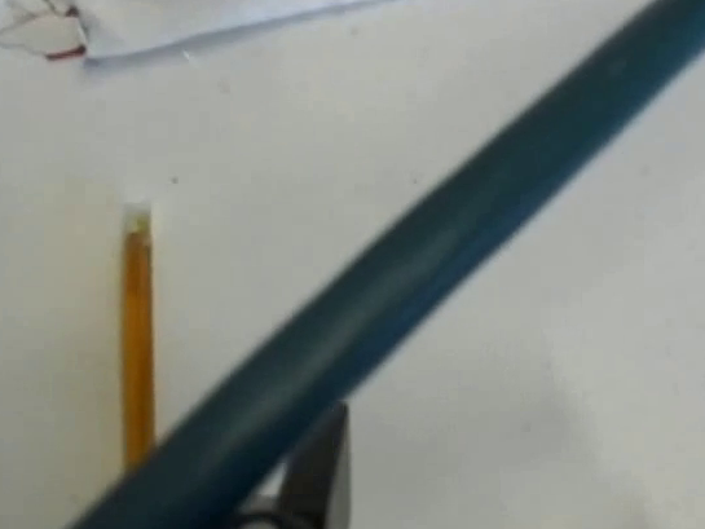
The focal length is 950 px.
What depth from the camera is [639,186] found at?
20.2cm

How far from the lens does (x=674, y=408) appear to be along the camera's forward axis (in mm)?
202

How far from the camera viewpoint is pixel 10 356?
0.658 ft

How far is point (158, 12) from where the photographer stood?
0.200m

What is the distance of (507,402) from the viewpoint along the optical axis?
20.2 cm

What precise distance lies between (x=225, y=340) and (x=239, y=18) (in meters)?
0.066

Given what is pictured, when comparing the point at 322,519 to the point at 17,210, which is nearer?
the point at 322,519

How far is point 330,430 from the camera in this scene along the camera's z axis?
0.143 metres

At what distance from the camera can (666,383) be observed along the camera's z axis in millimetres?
202

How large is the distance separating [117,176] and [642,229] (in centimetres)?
11.1

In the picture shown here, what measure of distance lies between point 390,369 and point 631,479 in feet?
0.193

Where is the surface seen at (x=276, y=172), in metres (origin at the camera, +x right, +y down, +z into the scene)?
(-0.016, -0.019, 0.201)

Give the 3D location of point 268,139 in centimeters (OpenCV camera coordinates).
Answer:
(-1.7, -2.6, 20.1)

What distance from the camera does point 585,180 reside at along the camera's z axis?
20.2 cm

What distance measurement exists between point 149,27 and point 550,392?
0.112 m

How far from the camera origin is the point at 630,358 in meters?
0.202

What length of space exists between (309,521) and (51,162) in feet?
0.359

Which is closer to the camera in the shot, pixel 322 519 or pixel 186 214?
pixel 322 519

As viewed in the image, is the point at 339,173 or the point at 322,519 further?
the point at 339,173

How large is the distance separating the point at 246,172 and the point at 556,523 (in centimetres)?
10.1

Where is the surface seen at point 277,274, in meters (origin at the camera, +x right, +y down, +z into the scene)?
(-0.015, 0.002, 0.201)
